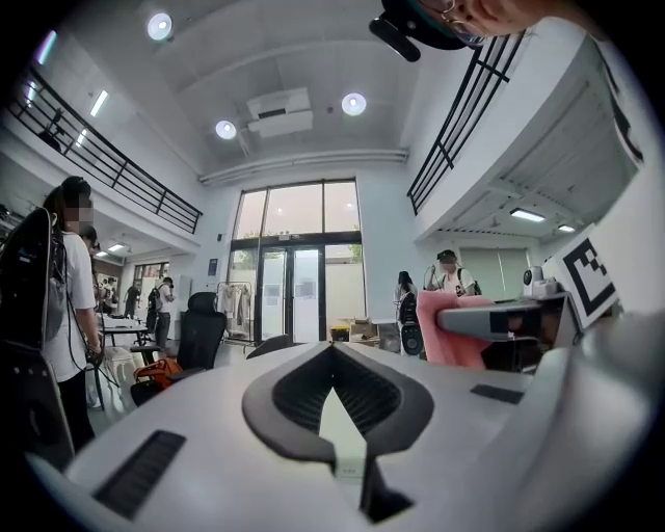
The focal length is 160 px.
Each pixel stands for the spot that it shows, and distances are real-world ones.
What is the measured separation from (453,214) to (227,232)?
5.087 meters

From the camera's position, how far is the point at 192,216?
3.579 meters

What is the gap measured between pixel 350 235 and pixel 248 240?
8.680ft

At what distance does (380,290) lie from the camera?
3240 mm

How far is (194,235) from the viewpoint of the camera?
3484mm

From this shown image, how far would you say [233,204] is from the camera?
392.8cm

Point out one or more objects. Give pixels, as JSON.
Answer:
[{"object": "pink cloth", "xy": [442, 333]}]

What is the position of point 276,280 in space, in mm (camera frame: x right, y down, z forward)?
(-1294, 355, 3654)

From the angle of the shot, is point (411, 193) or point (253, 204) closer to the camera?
point (411, 193)

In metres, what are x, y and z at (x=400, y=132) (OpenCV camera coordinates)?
(1.805, -3.448, 3.156)

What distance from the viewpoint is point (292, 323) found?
3423mm

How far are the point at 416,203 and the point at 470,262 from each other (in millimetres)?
2084

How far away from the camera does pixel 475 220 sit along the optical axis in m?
2.685

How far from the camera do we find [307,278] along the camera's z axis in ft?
11.936

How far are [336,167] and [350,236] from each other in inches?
79.12

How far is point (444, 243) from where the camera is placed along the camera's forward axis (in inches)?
131.63

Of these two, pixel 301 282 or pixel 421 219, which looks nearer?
pixel 421 219
